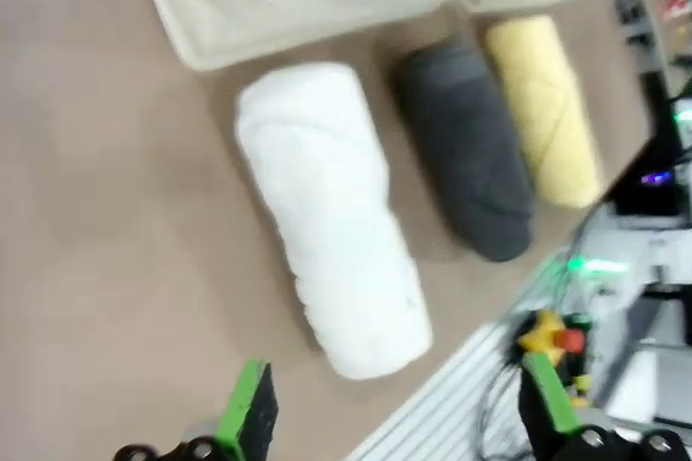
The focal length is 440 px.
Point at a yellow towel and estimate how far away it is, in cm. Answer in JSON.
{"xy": [536, 72], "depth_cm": 44.1}
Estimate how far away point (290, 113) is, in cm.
24.2
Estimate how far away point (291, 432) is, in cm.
31.7
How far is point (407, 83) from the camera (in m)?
0.358
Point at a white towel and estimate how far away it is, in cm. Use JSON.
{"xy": [306, 130], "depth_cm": 24.4}
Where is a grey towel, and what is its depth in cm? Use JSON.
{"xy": [452, 103], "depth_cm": 34.4}
